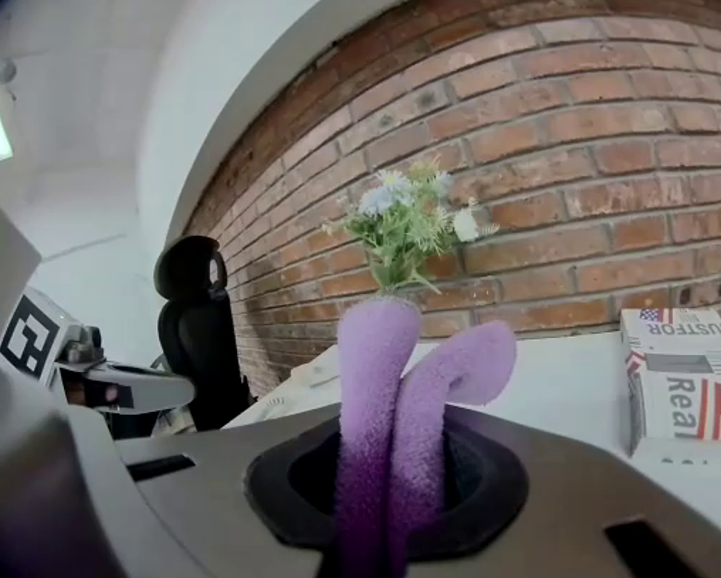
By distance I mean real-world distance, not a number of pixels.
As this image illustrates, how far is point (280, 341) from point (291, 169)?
23.43 inches

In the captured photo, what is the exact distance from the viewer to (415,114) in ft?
1.017

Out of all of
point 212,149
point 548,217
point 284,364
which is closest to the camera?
point 548,217

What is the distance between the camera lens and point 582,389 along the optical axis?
0.522 feet

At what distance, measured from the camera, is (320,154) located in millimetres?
450

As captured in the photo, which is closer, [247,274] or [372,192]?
[372,192]

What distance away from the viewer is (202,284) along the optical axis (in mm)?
589

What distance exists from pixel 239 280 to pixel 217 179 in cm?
42.7

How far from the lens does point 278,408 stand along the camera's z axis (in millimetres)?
351

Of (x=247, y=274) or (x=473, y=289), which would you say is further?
(x=247, y=274)

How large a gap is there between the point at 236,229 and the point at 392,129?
67.8 cm

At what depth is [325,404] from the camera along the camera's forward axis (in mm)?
335

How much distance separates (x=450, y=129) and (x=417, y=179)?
16.6 centimetres

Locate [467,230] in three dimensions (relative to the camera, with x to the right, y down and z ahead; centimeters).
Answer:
(13.3, -7.4, 24.2)

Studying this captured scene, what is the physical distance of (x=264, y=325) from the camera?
83.6 centimetres

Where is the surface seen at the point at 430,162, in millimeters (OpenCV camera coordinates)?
(115, -219, 323)

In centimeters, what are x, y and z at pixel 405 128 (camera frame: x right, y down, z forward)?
(7.2, -29.0, 32.8)

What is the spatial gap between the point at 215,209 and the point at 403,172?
0.878 m

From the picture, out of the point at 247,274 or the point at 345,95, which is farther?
the point at 247,274

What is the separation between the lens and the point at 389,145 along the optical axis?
1.164 feet

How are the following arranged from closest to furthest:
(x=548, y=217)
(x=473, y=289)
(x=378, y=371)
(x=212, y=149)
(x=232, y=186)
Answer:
1. (x=378, y=371)
2. (x=548, y=217)
3. (x=473, y=289)
4. (x=212, y=149)
5. (x=232, y=186)

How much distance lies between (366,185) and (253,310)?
70.6 cm

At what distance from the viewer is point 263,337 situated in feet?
2.889
